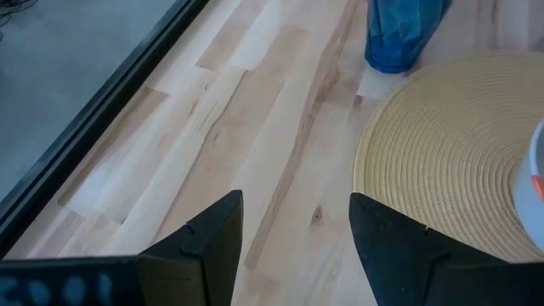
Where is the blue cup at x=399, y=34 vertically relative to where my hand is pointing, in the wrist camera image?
7.7 cm up
